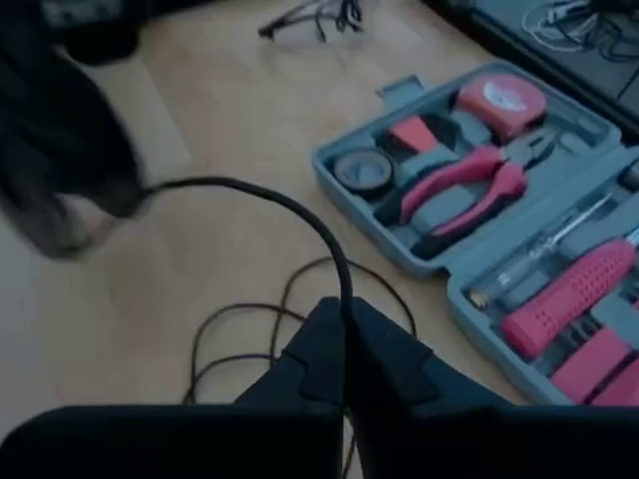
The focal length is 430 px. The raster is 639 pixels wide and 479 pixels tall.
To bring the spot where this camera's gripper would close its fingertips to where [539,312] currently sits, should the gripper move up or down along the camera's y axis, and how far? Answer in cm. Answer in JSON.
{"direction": "down", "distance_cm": 2.1}

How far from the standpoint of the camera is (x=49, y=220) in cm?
14.7

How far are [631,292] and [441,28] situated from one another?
12.43 inches

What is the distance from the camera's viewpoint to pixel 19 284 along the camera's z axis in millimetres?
271

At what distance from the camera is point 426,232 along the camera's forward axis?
0.934ft

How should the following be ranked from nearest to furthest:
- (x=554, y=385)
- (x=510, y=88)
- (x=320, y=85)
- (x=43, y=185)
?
1. (x=43, y=185)
2. (x=554, y=385)
3. (x=510, y=88)
4. (x=320, y=85)

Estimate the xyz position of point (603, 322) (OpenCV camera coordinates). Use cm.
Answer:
(15.6, 4.6, 24.2)

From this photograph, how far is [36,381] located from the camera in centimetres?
23.6

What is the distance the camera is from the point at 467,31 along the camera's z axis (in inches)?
17.10

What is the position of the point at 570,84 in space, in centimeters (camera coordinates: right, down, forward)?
(20.7, -12.8, 36.3)

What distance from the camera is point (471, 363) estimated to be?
9.71 inches

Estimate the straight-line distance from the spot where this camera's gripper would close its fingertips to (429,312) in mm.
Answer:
168

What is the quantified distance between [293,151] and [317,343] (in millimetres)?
280

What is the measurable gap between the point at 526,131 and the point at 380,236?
15.1cm

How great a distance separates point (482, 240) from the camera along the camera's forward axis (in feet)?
0.87

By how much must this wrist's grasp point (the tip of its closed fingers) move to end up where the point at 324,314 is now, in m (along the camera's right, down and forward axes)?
(-0.005, -0.003, -0.017)

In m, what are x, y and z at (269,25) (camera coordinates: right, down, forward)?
(-0.048, -0.206, 0.413)

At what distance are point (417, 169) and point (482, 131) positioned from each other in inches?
2.77

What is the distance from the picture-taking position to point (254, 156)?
0.34m

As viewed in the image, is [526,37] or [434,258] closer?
[434,258]

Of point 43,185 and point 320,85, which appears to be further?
point 320,85

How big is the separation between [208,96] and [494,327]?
0.978 feet

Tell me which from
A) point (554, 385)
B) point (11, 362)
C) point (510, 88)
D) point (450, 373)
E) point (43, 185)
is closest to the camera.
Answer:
point (450, 373)

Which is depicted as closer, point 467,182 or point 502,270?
point 502,270

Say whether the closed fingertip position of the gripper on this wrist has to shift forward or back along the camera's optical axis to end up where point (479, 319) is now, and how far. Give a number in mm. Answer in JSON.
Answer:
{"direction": "forward", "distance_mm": 127}

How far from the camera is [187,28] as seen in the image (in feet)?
1.46

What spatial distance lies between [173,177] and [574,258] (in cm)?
27.9
